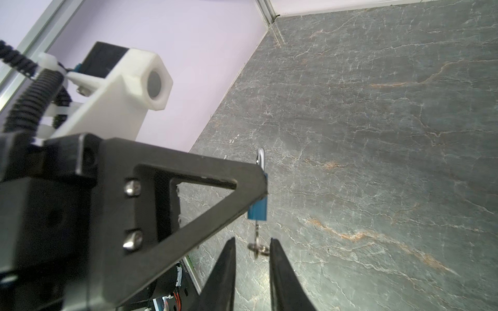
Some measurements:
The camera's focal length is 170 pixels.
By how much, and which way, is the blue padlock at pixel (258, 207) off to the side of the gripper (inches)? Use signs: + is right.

0.2

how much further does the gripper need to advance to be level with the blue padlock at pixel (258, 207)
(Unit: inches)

0.4

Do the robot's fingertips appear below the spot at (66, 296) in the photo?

no

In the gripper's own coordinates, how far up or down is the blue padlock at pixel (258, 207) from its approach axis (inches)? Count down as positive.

-0.8

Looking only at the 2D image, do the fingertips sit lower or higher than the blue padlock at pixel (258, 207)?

lower

